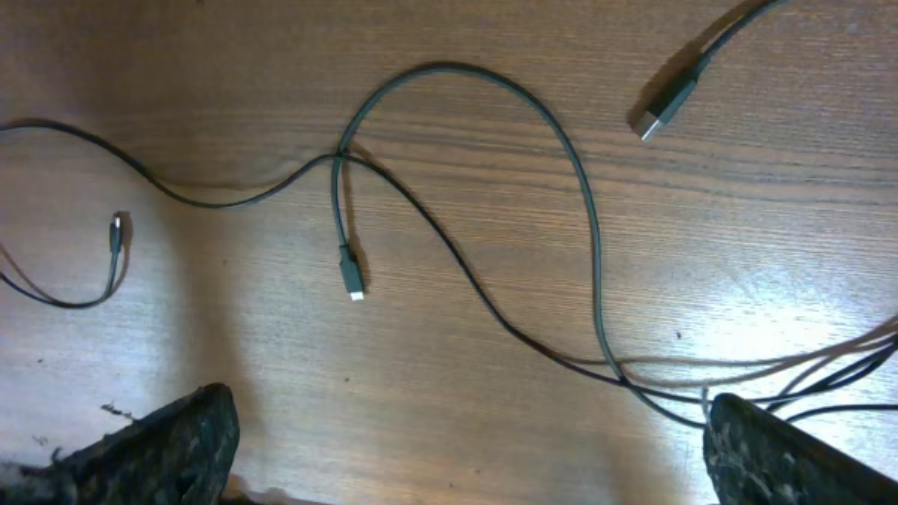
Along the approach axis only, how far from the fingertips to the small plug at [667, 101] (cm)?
approximately 18.6 centimeters

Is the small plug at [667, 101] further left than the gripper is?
no

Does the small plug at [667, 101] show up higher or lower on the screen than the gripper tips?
higher

